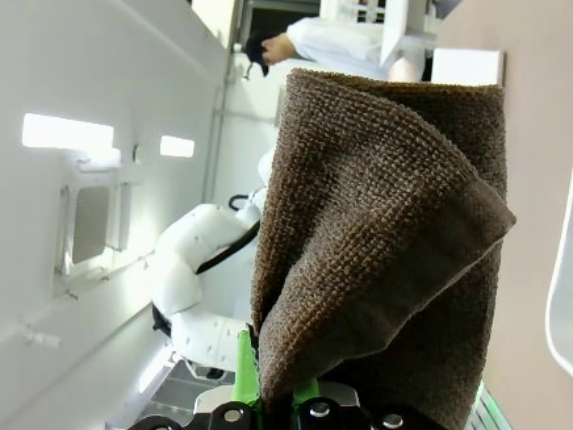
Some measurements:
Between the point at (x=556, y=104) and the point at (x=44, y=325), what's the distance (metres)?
2.88 m

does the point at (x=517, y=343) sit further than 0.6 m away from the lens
No

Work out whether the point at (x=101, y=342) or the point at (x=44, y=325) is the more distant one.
The point at (x=101, y=342)

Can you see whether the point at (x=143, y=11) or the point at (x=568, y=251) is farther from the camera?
The point at (x=143, y=11)

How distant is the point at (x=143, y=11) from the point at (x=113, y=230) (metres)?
1.75 m

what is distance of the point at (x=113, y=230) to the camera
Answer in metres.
3.47 m

